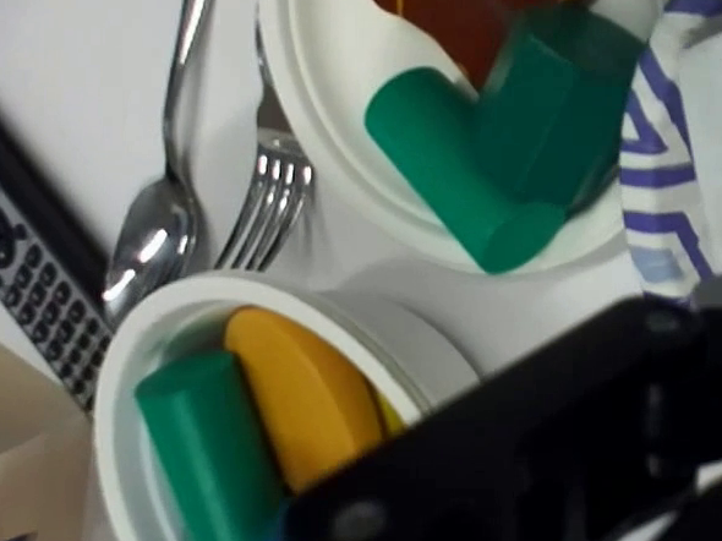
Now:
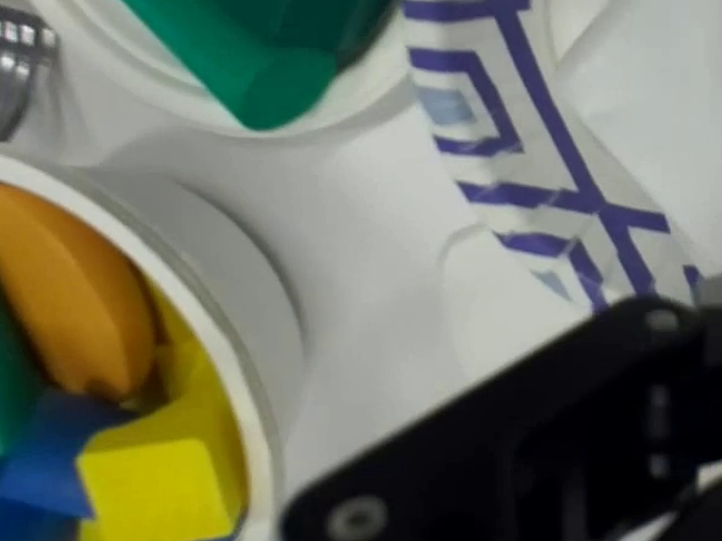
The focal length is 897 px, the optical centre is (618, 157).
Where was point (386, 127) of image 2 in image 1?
[600, 268]
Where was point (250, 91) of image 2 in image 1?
[491, 240]
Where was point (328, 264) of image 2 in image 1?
hidden
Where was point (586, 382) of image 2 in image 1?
on the gripper
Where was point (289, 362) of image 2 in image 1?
hidden
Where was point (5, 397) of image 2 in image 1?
[249, 502]
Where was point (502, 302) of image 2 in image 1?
hidden
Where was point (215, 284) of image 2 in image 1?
hidden
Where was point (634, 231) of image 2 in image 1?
out of view
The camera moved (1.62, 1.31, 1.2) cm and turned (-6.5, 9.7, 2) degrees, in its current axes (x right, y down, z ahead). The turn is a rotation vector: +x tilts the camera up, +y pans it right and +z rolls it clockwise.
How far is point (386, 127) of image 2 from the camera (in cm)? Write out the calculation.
Match in image 1: (600, 268)
Lens distortion: small
Without the rotation = (600, 268) rotated by (6.5, -9.7, -2) degrees = (449, 170)
Shift in x = 449 - 386 = 63 px
Pixels from centre = 449 - 618 = -169 px
Depth = (focal length · move right - pixels from centre · move ahead) / shift = (897 · 1.62 - (-169) · 1.2) / 63 = (1453.14 - (-202.8)) / 63 = 1655.94 / 63 = 26.3 cm
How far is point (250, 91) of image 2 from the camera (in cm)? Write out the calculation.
Match in image 1: (491, 240)
Lens distortion: small
Without the rotation = (491, 240) rotated by (6.5, -9.7, -2) degrees = (333, 146)
Shift in x = 333 - 250 = 83 px
Pixels from centre = 333 - 618 = -285 px
Depth = (focal length · move right - pixels from centre · move ahead) / shift = (897 · 1.62 - (-285) · 1.2) / 83 = (1453.14 - (-342)) / 83 = 1795.14 / 83 = 21.6 cm
